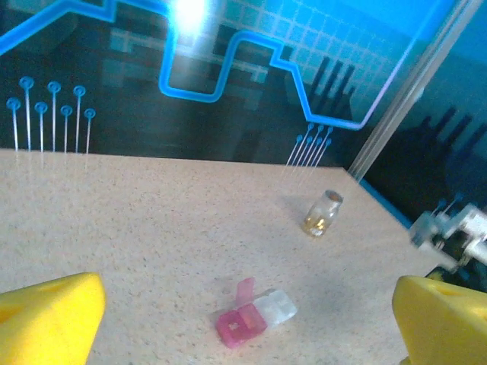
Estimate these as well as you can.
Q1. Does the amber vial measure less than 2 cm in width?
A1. Nope

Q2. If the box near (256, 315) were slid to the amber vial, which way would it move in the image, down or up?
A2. Up

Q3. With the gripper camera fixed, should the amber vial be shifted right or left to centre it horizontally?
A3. Left

